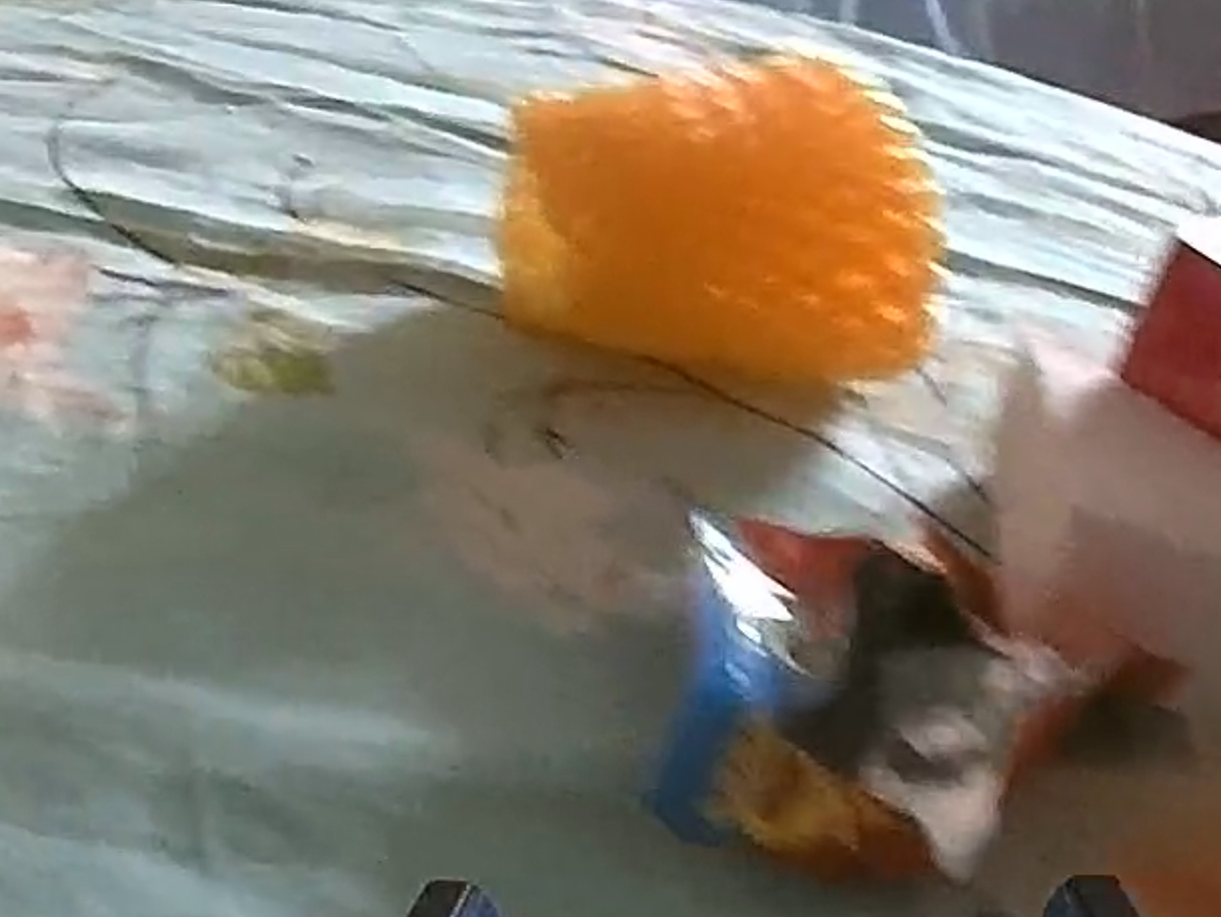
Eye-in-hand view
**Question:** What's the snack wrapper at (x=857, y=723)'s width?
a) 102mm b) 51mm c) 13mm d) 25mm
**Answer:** b

